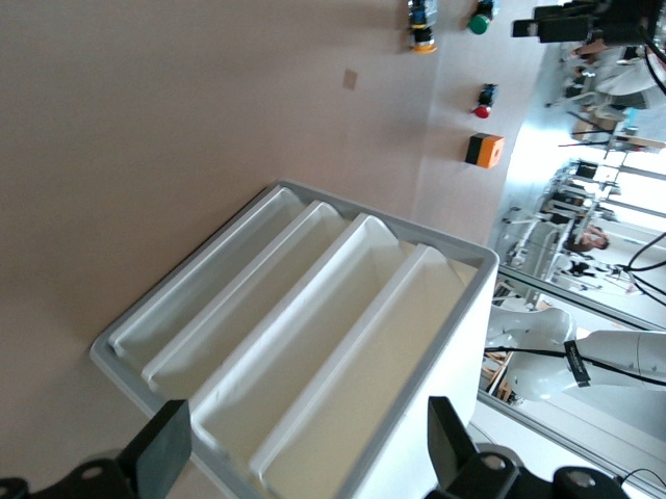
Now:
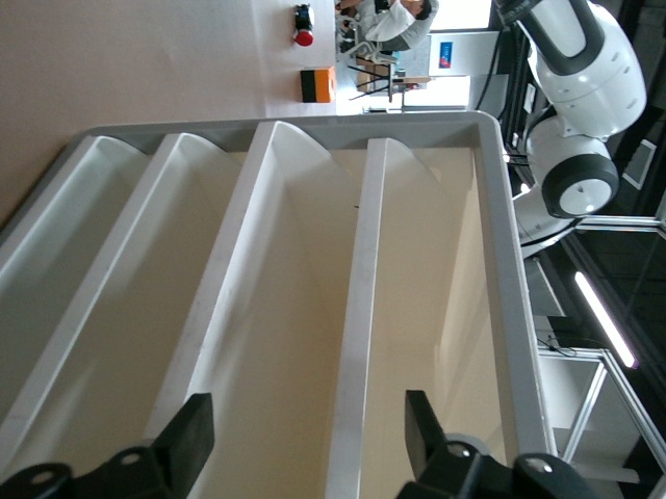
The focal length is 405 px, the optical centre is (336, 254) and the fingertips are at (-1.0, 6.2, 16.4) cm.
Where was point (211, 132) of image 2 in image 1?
[339, 205]
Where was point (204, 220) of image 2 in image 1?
[318, 251]
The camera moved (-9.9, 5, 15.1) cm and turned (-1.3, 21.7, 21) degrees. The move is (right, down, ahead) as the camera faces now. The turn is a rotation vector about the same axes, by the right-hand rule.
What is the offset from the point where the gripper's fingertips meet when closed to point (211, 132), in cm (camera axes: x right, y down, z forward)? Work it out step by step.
In image 1: (339, 205)
Lens distortion: small
Corrected for the turn = (339, 205) rotated by (1.3, -21.7, -21) degrees = (160, 223)
Parallax in y = 223 − 132 = 91 px
Pixels from centre = 223 − 254 = -31 px
Depth = (focal length × move down − pixels from centre × move ahead) ÷ parallax = (405 × 5 − (-31) × 15.1) ÷ 91 = (2025 − (-468.1)) ÷ 91 = 2493.1 ÷ 91 = 27.4 cm
Right of the camera = (x − centre x) × depth ÷ focal length = (211 − 336) × 27.4 ÷ 405 = -8.5 cm
Down from the camera = (y − centre y) × depth ÷ focal length = (132 − 254) × 27.4 ÷ 405 = -8.3 cm
Offset = (right, down, depth) − fingertips = (-8.5, -8.3, 27.4) − (-1.0, 6.2, 16.4) = (-7.5, -14.5, 11.0) cm
Between the fingers? no
